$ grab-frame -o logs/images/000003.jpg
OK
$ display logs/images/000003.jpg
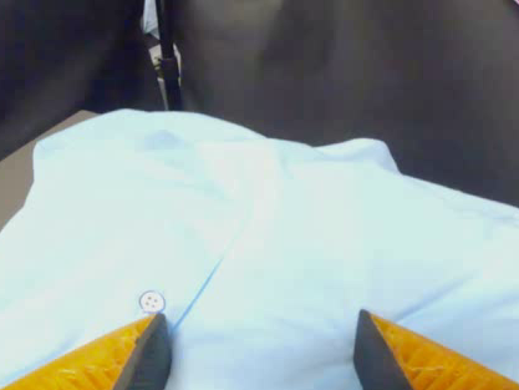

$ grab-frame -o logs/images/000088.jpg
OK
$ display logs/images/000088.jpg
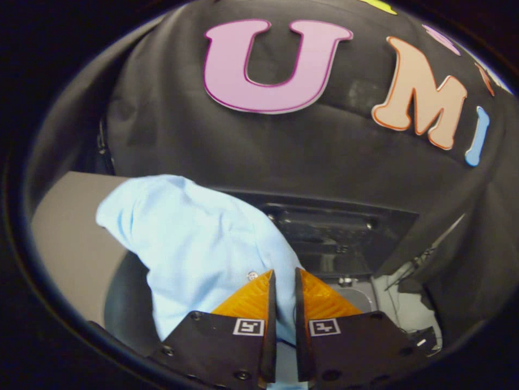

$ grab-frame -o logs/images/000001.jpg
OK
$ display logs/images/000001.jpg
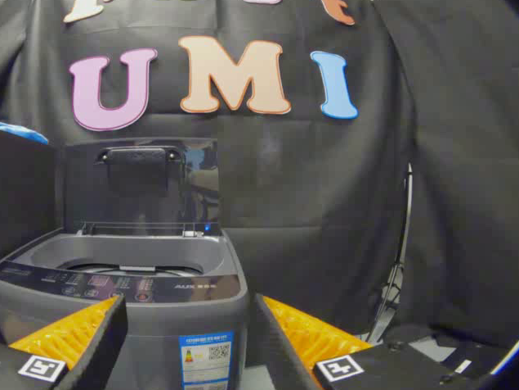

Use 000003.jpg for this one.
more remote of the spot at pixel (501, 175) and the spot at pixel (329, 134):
spot at pixel (329, 134)
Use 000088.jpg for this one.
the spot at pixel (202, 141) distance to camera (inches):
16.6
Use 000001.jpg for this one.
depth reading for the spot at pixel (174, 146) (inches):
19.9
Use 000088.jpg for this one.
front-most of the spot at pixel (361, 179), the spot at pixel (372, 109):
spot at pixel (372, 109)
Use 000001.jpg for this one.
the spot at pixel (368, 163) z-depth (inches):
34.2
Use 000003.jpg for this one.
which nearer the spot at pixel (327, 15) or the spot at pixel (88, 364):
spot at pixel (88, 364)
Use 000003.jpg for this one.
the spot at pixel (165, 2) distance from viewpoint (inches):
16.6
